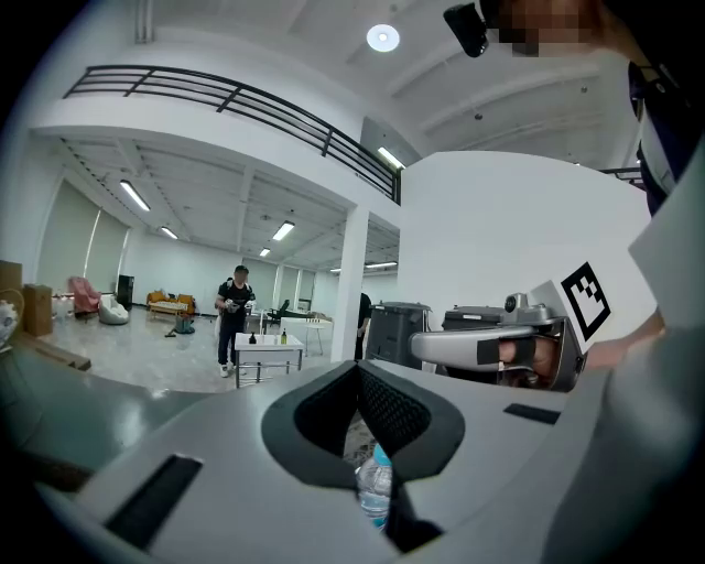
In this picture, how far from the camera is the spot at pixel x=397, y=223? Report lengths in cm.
About 256.9 centimeters from the camera.

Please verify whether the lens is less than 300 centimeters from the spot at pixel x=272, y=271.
No.

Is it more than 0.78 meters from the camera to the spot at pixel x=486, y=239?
Yes.

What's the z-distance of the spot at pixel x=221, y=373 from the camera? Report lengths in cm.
It's 170.0 centimeters away.

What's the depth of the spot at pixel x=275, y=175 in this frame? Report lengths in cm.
Roughly 155.1 centimeters.

